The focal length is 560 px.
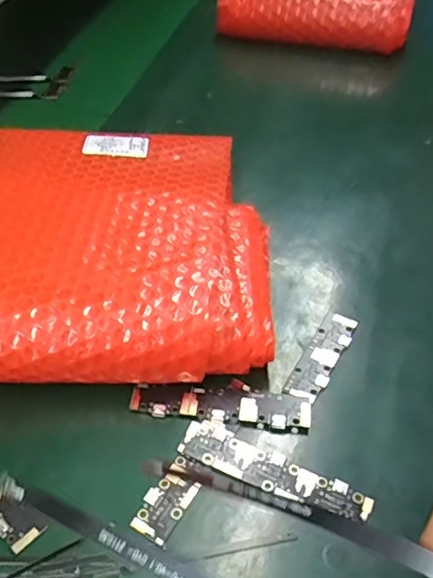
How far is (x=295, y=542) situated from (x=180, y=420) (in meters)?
0.094

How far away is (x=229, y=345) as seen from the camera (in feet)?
1.093

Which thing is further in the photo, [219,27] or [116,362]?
[219,27]

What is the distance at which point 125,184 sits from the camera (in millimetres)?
407

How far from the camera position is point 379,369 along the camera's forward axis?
0.364m

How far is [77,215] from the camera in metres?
0.380

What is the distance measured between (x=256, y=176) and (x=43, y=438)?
1.021 feet

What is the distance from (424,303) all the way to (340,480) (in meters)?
0.145

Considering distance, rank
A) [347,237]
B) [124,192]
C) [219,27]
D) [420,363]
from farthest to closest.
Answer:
[219,27]
[347,237]
[124,192]
[420,363]

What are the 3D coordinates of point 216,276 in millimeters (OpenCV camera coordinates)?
(0, -8, 353)

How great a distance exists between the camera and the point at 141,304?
331 mm

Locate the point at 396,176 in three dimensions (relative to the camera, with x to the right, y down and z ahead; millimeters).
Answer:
(154, -96, 489)

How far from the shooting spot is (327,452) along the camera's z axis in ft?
1.063

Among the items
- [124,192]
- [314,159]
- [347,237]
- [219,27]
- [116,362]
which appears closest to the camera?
[116,362]

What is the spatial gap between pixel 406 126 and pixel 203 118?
0.193m

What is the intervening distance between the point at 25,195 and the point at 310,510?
0.979 feet

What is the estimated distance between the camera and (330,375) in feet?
1.174

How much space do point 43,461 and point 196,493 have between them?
91mm

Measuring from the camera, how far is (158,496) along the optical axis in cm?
30.6

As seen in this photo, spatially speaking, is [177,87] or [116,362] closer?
[116,362]

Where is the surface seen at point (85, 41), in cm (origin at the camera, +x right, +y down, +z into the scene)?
(-21.0, -39.4, 88.3)

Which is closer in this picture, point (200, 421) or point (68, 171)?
point (200, 421)

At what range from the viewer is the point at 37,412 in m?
0.333
